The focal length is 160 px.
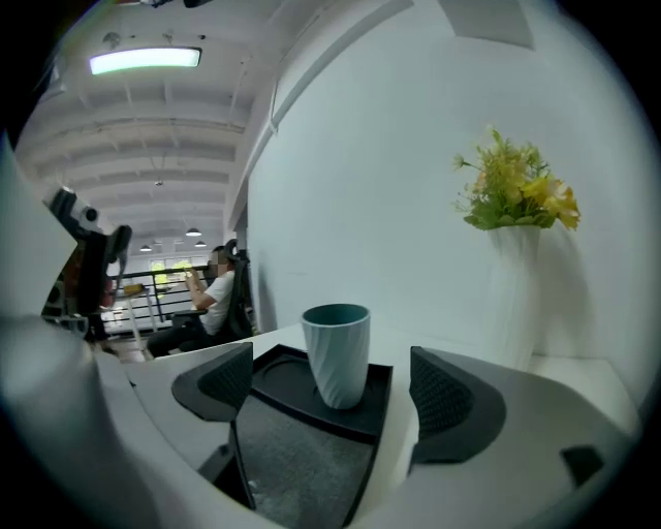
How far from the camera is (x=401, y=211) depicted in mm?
362

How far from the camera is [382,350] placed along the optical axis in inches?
12.59

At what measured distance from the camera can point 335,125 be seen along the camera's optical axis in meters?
0.504

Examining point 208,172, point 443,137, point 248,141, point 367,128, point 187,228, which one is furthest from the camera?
point 187,228

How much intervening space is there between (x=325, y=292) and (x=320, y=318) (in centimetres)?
44.1

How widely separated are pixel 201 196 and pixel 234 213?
2.402 metres

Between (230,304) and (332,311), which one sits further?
(230,304)

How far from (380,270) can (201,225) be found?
6.194 meters

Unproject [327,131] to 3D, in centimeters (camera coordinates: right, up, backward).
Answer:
(-1.5, 56.8, -53.9)

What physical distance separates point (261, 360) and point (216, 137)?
3931 mm

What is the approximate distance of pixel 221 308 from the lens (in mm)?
1001

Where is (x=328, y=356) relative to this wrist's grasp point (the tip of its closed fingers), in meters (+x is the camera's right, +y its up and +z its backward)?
(0.004, -0.042, -0.043)

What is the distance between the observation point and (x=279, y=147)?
36.86 inches

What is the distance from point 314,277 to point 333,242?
203 millimetres

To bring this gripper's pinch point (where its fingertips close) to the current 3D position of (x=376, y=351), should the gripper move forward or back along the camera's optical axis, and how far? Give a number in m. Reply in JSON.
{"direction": "forward", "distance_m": 0.214}

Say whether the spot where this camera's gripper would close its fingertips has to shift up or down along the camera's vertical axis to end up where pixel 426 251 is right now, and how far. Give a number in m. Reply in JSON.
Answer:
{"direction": "up", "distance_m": 0.086}

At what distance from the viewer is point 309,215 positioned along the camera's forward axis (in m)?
0.690

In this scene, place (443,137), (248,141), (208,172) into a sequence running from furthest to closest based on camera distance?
(208,172) > (248,141) > (443,137)

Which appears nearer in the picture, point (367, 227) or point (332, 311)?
point (332, 311)

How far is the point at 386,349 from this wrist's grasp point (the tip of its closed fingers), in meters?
0.286

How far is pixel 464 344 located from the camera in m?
0.255

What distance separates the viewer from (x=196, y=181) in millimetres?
3150

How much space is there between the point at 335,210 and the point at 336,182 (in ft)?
0.346

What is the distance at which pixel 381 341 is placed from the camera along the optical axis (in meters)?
0.357

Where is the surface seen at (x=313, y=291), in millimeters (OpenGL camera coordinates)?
(-84, -120, -721)

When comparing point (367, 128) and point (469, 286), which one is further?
point (367, 128)

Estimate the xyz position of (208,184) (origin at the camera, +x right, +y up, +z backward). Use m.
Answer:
(-3.539, 2.351, -3.486)
